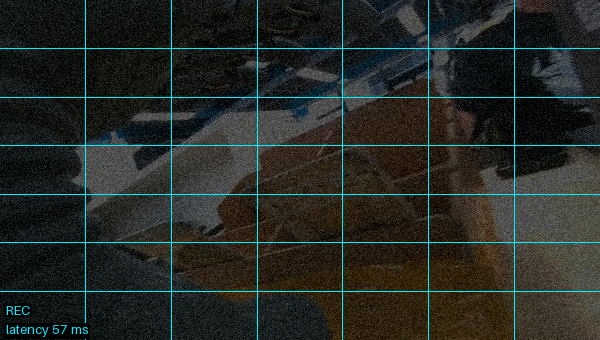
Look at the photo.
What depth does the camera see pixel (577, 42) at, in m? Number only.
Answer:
0.281
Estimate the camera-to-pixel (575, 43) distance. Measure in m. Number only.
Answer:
0.282
